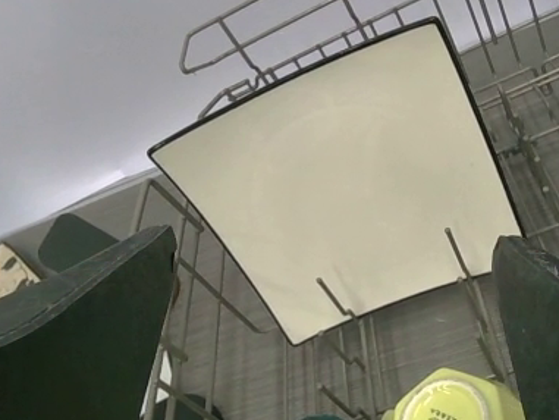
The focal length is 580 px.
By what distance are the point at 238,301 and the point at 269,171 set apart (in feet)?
0.858

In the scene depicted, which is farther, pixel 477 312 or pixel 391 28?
pixel 391 28

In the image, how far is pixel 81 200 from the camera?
1003 mm

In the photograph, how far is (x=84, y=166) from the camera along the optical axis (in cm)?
95.9

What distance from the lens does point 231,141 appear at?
0.395 meters

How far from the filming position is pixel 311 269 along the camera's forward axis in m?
0.458

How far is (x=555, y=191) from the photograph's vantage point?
50.3cm

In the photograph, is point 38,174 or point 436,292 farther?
point 38,174

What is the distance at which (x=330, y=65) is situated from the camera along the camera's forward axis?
0.357 m

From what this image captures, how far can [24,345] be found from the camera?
0.087 m

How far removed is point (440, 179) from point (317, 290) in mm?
138

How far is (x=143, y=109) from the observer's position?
34.38 inches

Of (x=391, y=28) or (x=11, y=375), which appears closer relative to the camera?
(x=11, y=375)

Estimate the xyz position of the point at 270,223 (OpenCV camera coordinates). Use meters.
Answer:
(-0.006, 0.010, 0.436)

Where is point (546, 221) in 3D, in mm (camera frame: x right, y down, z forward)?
(240, 10, 496)

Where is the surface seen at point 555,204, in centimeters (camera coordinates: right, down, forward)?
(25.0, -0.4, 49.8)

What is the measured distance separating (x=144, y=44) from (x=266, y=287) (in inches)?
18.33

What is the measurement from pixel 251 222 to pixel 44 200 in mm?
692

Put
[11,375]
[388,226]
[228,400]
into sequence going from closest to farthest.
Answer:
[11,375] < [388,226] < [228,400]

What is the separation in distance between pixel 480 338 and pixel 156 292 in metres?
0.368

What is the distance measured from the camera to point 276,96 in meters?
0.373

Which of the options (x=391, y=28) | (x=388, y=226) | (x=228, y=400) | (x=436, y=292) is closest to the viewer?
(x=388, y=226)

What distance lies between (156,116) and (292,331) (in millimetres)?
500
